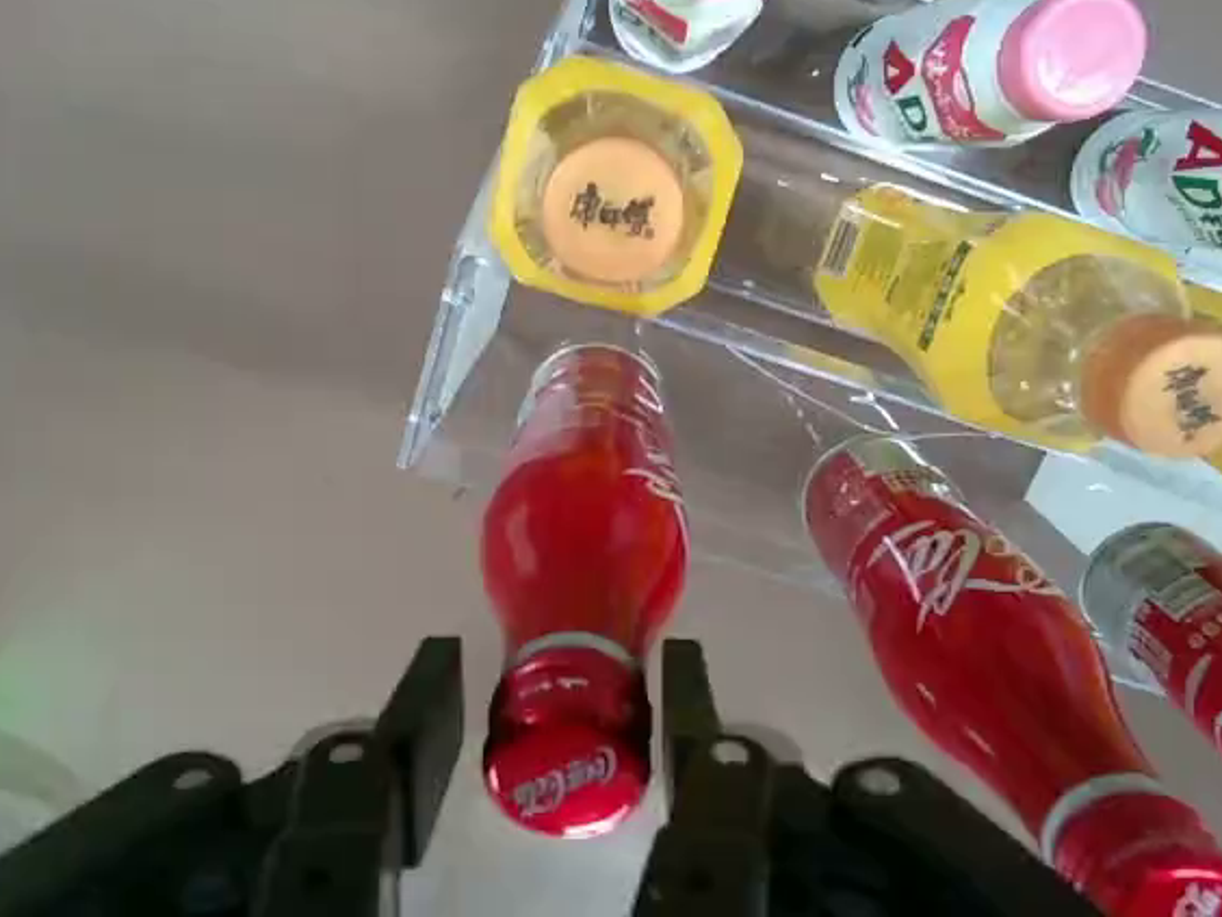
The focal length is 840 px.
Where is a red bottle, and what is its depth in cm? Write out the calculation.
Position in the image: (586, 506)
Edge pixels: (488, 590), (681, 590)
Size in the image = 681 − 488 = 193 px
Actual size ≈ 4.1 cm
Depth = focal length × actual size ÷ size in the image = 840 × 4.1 ÷ 193 = 17.8 cm
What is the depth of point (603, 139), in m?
0.164
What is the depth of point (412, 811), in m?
0.118
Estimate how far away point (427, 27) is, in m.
0.444
